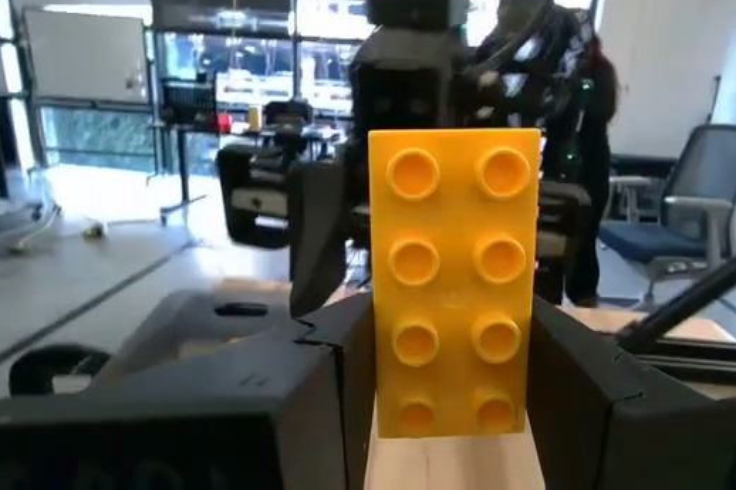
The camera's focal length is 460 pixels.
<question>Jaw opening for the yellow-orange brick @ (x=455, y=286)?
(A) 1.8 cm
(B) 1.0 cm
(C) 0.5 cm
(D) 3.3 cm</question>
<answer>(D)</answer>
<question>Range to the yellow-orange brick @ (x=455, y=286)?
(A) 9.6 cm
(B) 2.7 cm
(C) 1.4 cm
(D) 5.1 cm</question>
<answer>(A)</answer>
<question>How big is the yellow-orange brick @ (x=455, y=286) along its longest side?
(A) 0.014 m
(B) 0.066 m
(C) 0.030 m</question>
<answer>(B)</answer>
